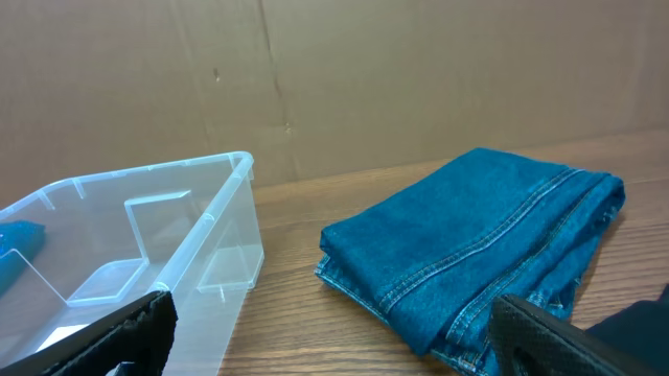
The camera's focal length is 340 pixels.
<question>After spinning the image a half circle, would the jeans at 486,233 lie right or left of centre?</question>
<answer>Left</answer>
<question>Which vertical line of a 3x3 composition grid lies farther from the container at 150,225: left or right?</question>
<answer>Right</answer>
